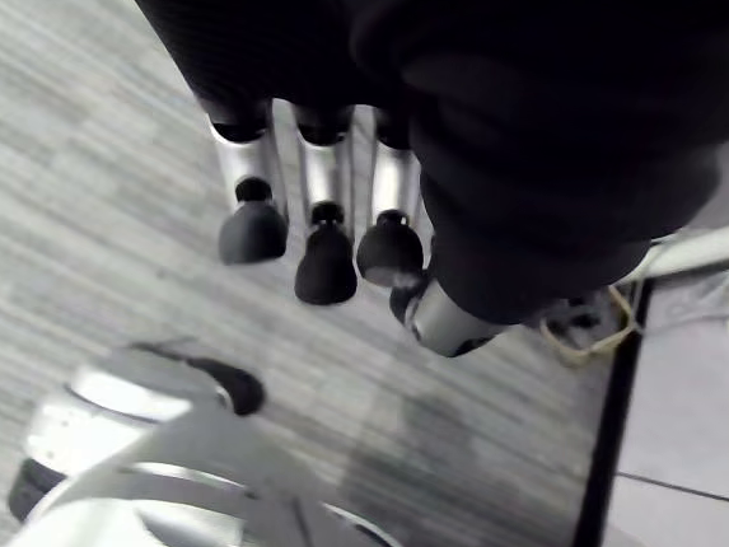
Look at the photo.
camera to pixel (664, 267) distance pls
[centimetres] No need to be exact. 68 centimetres
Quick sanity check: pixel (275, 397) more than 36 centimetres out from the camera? Yes
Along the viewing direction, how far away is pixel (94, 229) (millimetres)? 554 millimetres
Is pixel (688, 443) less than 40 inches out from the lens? Yes
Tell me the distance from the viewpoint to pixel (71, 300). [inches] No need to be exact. 21 inches
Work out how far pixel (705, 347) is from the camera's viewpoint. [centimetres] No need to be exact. 64 centimetres
